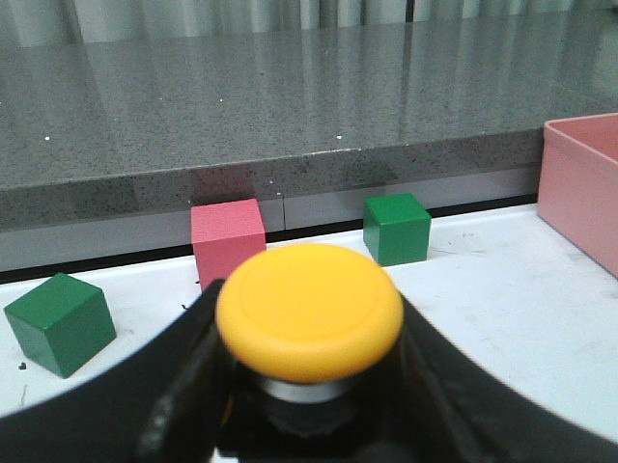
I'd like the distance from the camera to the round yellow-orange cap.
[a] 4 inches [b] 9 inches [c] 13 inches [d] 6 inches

a

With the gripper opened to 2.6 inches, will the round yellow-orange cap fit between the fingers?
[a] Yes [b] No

a

